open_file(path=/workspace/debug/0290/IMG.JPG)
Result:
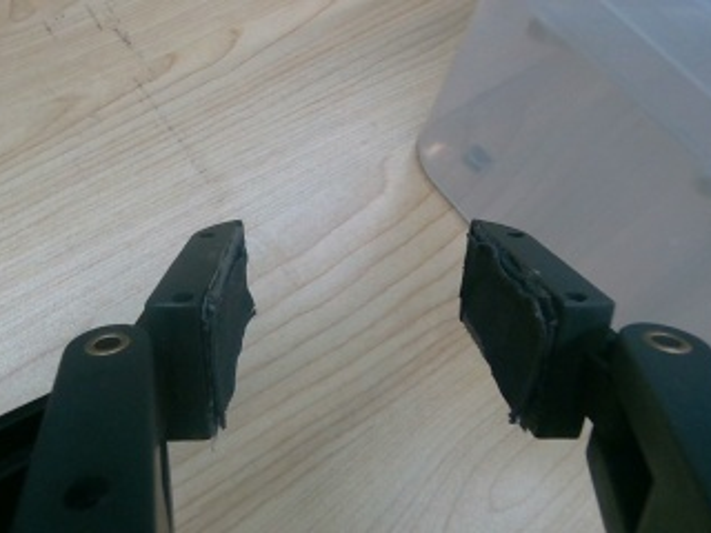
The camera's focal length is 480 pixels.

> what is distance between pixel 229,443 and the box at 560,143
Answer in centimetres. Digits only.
14
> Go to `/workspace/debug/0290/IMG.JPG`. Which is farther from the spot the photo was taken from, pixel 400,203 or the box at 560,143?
pixel 400,203
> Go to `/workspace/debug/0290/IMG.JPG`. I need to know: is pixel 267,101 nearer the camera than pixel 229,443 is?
No.
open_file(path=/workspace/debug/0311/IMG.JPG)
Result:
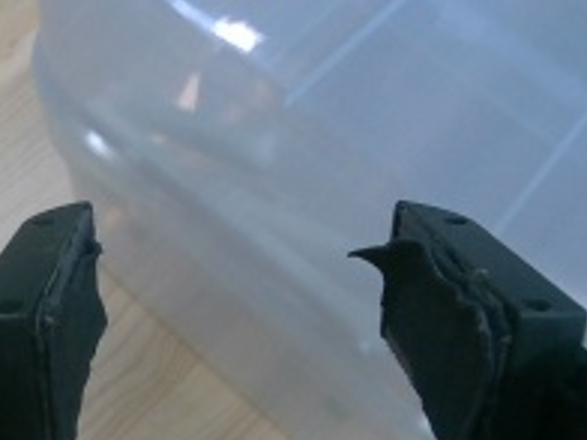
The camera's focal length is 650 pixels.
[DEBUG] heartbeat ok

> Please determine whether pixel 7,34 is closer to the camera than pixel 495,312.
No.
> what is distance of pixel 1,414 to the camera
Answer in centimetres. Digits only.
7
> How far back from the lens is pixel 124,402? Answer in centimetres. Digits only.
26
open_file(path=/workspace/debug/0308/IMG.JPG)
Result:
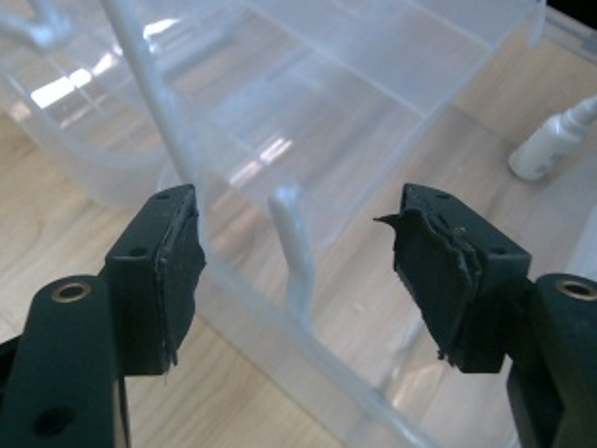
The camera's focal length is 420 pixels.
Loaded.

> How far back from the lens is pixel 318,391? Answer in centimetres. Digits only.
25
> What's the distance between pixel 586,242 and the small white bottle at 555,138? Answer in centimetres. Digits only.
13
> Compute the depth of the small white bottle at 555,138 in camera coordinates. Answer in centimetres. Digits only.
33
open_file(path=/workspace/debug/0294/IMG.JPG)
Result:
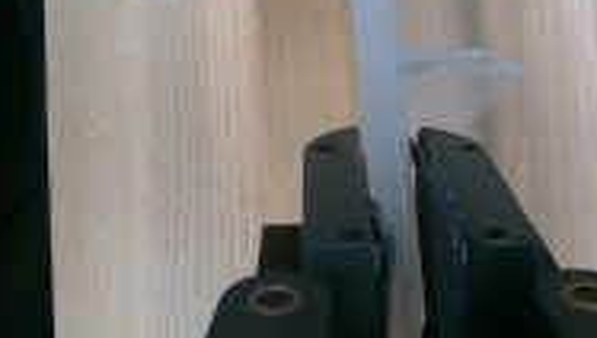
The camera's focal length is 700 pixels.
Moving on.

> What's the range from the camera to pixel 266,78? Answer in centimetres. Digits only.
19
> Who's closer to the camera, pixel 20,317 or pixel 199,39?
pixel 199,39
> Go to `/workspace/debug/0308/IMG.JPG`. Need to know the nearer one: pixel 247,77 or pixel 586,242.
pixel 586,242
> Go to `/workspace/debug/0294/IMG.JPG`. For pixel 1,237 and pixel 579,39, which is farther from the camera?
pixel 1,237
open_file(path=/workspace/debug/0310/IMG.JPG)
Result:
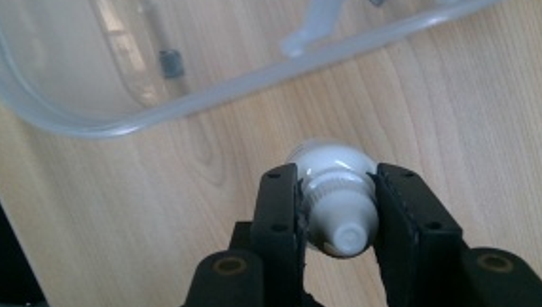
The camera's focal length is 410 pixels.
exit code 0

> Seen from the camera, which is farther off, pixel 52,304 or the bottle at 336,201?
pixel 52,304
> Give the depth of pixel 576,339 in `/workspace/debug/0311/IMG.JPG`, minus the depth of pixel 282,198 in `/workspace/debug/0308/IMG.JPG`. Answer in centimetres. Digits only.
-6
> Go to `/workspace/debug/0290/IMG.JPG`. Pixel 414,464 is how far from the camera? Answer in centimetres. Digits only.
16
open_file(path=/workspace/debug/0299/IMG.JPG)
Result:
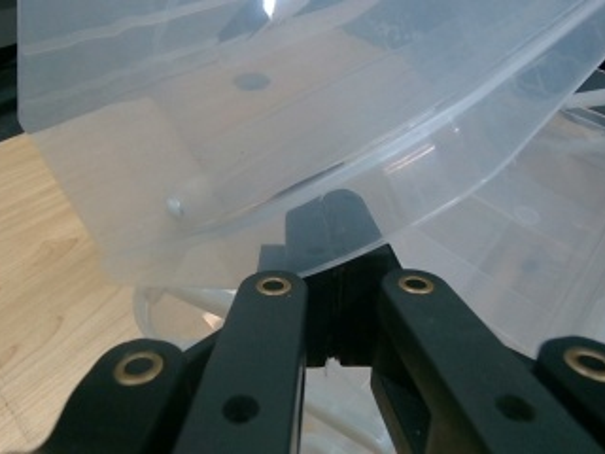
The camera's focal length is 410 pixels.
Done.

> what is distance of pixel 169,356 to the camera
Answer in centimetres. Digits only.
6
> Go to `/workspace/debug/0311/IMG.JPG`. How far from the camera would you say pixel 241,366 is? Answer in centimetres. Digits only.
27
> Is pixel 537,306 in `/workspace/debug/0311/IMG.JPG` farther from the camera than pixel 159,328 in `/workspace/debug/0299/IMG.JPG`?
No.
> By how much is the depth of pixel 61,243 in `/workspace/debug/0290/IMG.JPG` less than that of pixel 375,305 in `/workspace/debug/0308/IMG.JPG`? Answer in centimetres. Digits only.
11
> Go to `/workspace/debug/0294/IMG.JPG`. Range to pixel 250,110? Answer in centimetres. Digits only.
19
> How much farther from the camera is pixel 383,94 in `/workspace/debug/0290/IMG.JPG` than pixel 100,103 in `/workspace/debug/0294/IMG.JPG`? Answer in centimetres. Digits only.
4
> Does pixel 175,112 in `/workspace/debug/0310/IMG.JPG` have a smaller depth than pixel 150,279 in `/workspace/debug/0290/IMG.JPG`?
No.
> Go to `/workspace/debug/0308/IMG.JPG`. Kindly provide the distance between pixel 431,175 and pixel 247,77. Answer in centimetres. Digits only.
18
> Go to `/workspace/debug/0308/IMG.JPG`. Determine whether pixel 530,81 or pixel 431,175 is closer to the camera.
pixel 431,175
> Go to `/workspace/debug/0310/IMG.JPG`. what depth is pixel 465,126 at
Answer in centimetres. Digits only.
23
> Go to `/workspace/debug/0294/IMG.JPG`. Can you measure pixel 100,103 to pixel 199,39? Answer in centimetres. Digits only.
3
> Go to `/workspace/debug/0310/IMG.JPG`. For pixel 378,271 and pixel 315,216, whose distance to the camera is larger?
pixel 378,271
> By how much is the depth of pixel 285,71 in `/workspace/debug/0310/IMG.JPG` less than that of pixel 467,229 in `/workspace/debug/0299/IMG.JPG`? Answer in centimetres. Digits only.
15
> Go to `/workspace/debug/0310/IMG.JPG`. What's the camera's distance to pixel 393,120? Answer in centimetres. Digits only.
23
